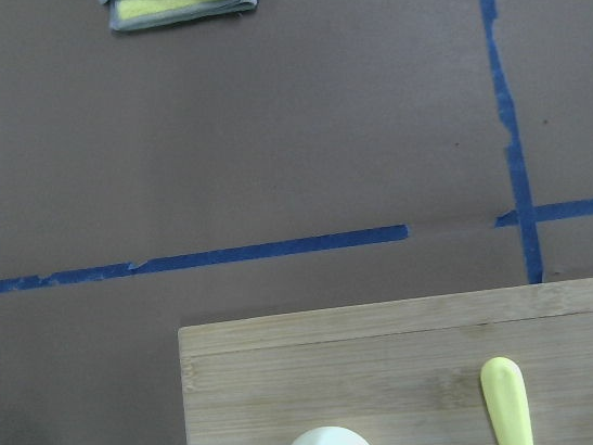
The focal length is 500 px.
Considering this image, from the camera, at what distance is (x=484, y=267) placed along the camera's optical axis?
31.5 centimetres

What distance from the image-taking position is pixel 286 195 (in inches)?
13.74

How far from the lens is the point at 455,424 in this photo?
289 mm

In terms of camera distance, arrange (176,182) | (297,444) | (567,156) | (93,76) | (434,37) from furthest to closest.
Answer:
1. (93,76)
2. (176,182)
3. (434,37)
4. (567,156)
5. (297,444)

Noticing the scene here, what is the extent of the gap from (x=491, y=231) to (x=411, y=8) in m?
0.163

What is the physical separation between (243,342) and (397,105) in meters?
0.188

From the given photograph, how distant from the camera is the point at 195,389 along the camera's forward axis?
1.069 ft

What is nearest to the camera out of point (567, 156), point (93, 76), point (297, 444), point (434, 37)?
point (297, 444)

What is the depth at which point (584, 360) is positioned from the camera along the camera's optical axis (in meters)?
0.280

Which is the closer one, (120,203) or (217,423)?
(217,423)

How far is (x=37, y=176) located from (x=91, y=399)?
0.177m

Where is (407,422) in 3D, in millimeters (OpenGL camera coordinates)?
(66, -119, -295)

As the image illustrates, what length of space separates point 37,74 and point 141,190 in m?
0.139

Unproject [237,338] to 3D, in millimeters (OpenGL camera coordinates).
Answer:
(-38, -75, -325)

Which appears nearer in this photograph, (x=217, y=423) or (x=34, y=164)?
(x=217, y=423)

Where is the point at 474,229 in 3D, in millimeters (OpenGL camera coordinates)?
(113, -5, -319)

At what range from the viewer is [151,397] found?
0.349 m

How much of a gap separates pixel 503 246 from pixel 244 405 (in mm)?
192

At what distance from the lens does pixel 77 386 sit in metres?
0.362

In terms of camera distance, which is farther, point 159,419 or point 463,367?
point 159,419

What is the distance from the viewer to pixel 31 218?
0.390 m

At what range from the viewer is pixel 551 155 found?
31.6cm

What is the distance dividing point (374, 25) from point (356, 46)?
0.019m
